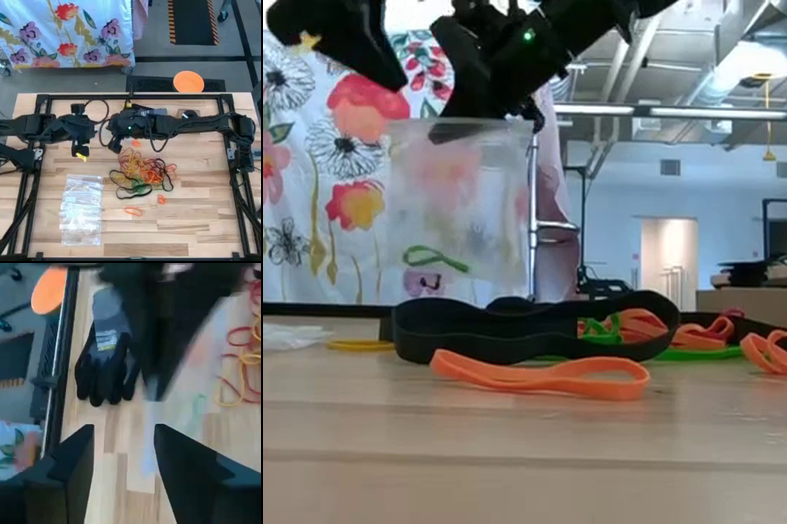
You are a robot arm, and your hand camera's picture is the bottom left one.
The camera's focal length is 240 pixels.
what sideways move puts the gripper in line with the black glove seen at (107, 357)? Give it in cm. Tell me briefly.
Answer: About 0.7 cm to the left, I think.
How far must you still advance to be level with the black glove seen at (107, 357)? Give it in cm. Tell me briefly.
Answer: 30.3 cm from the fingertips.
